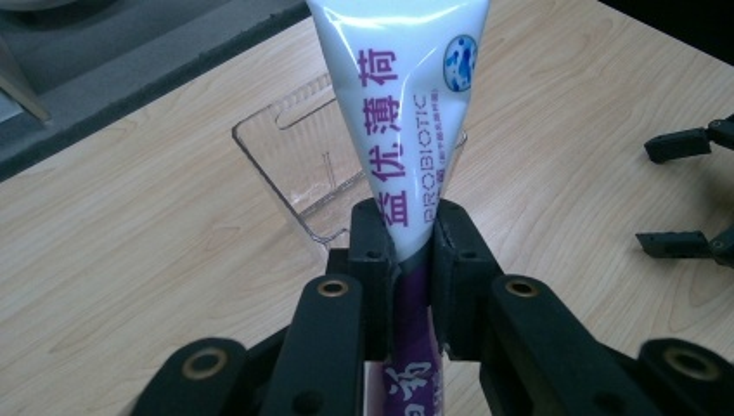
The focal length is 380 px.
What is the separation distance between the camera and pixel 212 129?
0.368 m

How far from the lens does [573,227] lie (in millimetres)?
305

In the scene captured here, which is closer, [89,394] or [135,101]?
[89,394]

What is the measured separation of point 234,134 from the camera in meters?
0.214

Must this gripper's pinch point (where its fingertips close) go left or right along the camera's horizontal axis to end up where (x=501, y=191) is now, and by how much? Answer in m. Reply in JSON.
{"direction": "right", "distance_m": 0.107}

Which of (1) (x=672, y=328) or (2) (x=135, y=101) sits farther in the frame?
(2) (x=135, y=101)

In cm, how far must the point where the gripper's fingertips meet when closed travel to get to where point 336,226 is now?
19.9

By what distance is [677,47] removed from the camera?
0.407m

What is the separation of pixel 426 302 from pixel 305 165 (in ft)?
0.682

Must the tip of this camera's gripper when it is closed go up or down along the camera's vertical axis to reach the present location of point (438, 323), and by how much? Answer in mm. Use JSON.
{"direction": "down", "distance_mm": 20}

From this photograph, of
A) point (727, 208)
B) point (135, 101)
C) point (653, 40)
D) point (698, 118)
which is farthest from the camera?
point (135, 101)

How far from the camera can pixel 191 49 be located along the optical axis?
1.320 meters

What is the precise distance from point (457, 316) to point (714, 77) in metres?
0.480

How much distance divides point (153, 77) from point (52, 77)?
349 mm

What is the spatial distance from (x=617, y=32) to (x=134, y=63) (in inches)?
56.03

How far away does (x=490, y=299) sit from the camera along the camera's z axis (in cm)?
7.2

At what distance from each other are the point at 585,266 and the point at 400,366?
0.254 metres

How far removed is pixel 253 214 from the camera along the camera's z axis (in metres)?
0.320

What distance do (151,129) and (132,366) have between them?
8.79 inches

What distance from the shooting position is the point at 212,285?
29.0 cm

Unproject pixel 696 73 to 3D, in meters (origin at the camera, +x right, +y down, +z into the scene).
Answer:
(0.344, -0.139, 0.386)

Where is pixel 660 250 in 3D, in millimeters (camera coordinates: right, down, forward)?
(217, 32, 274)

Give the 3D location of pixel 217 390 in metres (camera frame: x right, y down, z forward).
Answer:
(-0.020, 0.025, 0.051)

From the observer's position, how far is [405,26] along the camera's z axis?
0.077 metres

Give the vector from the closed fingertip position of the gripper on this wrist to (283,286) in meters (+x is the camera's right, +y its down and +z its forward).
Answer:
(-0.074, 0.054, 0.175)

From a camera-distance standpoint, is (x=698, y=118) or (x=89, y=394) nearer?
(x=89, y=394)

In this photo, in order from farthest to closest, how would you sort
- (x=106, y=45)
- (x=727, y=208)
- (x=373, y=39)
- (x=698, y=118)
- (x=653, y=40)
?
(x=106, y=45)
(x=653, y=40)
(x=698, y=118)
(x=727, y=208)
(x=373, y=39)
